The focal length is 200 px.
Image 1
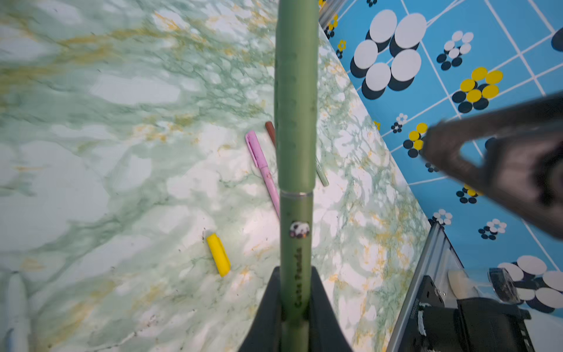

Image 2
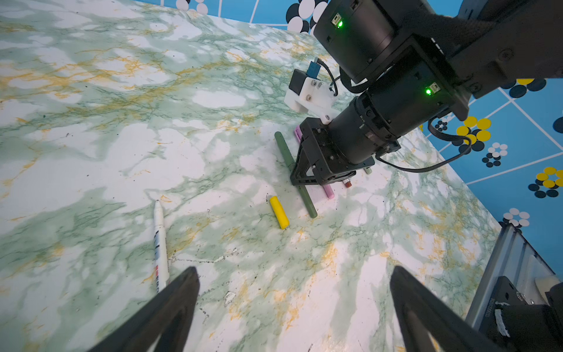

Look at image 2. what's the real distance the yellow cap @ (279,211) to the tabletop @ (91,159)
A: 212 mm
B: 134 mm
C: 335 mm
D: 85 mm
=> A
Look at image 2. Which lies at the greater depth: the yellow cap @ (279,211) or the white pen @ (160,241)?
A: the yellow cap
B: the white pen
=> A
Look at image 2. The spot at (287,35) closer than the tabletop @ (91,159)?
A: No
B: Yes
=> A
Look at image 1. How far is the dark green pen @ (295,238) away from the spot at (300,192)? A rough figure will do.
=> 15 mm
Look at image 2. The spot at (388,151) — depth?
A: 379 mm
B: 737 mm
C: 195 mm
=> C
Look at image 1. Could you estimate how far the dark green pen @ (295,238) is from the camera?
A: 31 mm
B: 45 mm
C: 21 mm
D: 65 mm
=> D
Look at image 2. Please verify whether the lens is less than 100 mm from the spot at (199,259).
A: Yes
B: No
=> B
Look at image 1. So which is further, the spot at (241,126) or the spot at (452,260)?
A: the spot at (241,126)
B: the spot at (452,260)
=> B
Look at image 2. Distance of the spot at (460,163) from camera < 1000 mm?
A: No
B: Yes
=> B
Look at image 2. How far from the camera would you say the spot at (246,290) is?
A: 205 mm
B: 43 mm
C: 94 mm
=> A
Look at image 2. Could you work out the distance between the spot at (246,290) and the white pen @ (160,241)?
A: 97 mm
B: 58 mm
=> A
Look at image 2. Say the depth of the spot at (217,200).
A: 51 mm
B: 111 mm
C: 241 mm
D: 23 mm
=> C
